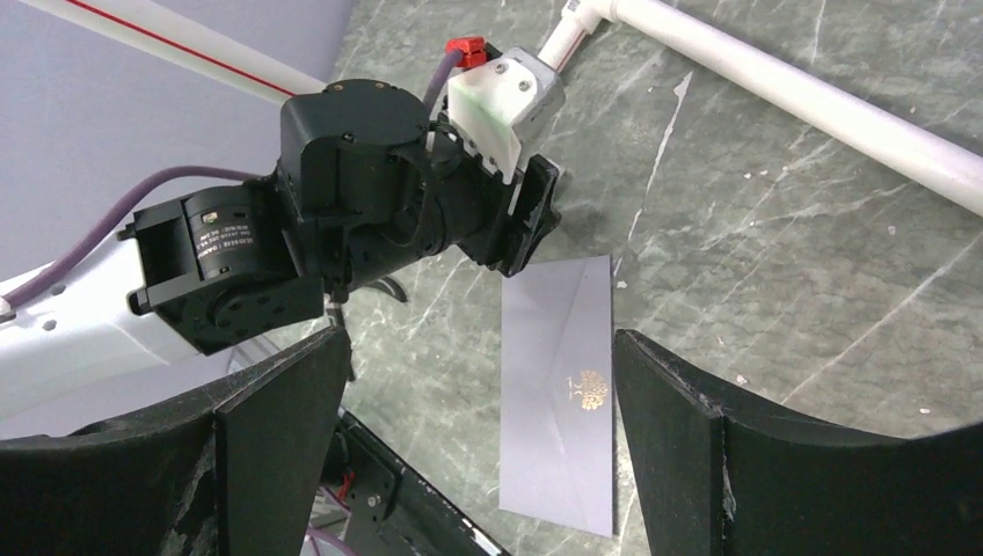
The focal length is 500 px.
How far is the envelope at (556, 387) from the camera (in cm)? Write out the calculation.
Physical span ≈ 21.8 cm
Opposite edges: (556, 262), (556, 522)
Span in pixels = 522 - 262 = 260 px
Depth = focal length × physical span / span in pixels = 500 × 21.8 / 260 = 41.9 cm
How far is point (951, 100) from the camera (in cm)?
29.8
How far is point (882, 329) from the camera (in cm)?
30.3
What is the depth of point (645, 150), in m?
0.409
